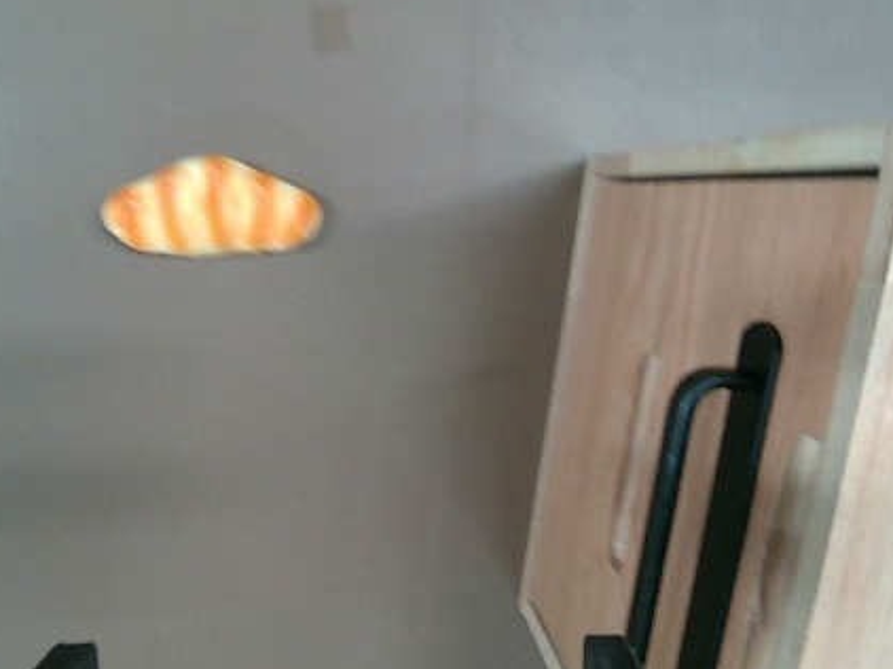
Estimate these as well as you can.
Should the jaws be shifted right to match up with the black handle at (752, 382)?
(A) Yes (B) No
A
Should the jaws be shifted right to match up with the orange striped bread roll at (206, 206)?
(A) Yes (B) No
B
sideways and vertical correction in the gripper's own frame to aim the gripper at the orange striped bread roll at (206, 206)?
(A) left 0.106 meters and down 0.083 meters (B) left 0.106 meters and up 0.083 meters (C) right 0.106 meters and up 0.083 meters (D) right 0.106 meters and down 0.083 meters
B
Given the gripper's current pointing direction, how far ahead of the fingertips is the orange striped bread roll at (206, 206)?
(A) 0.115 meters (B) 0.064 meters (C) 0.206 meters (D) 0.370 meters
D
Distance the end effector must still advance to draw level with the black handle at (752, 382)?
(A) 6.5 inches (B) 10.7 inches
A
